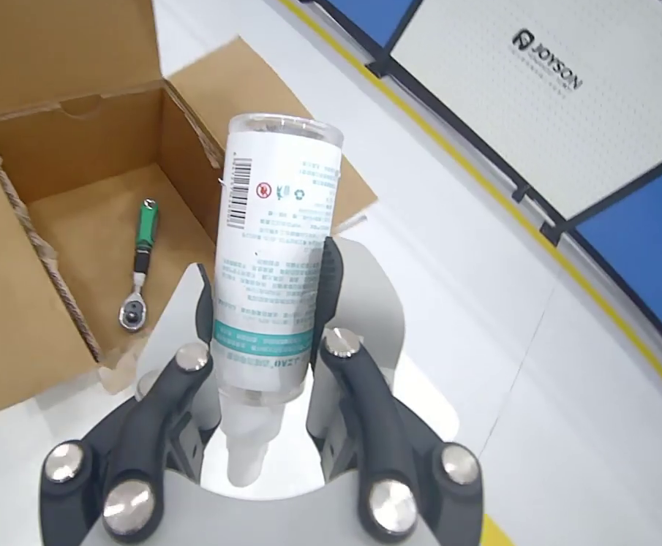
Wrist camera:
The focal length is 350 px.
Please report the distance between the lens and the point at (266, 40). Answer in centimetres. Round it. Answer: 192 cm
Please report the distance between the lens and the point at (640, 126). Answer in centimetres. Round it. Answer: 177 cm
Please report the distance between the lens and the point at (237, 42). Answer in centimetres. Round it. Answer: 44 cm
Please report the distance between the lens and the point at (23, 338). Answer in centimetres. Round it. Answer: 24 cm
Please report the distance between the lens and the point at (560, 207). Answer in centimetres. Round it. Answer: 220 cm
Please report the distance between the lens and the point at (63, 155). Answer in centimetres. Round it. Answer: 40 cm
